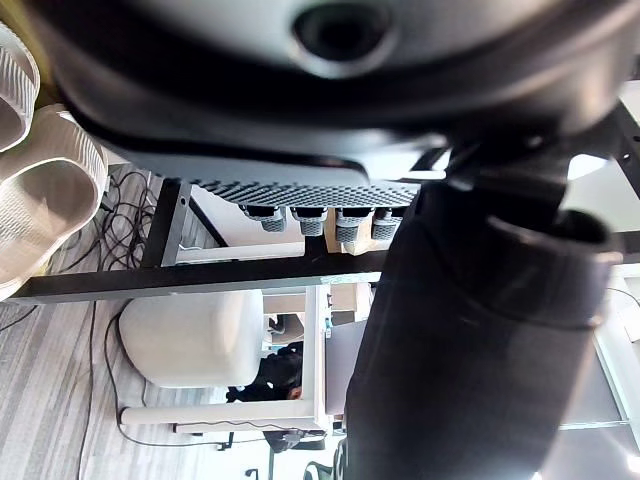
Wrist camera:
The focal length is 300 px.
- From this vantage point, how far off is the point at (46, 384)? Reply in plain English.
- Along the camera's viewing axis, the point at (46, 384) is 72.9 cm out.
- Which is farther away in this picture, the point at (48, 421) or the point at (227, 364)? Reply in plain English.
- Of the point at (48, 421) and the point at (227, 364), the one farther from the camera is the point at (227, 364).
- From the camera, how far is the point at (164, 340)? Reply in plain English.
- The depth of the point at (164, 340) is 95.2 cm.
- Now find how far the point at (76, 326) is from the point at (48, 421). Reply in plain English.
- The point at (48, 421) and the point at (76, 326) are 23.8 cm apart.
- How far from the camera would you say the point at (76, 326) is? Reply in plain English.
- The image puts the point at (76, 326) at a depth of 82.4 cm.
